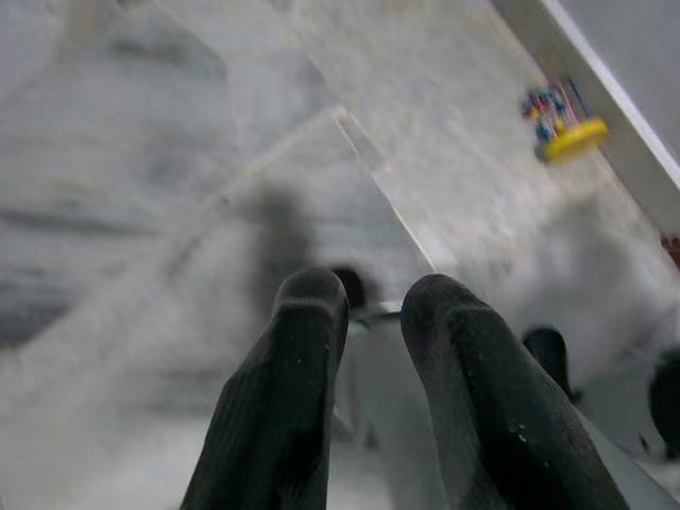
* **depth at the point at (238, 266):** 64.2 cm
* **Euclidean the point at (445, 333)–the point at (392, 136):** 62.2 cm
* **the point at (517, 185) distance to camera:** 66.6 cm
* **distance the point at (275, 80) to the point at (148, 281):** 35.8 cm
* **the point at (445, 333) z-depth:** 7.5 cm
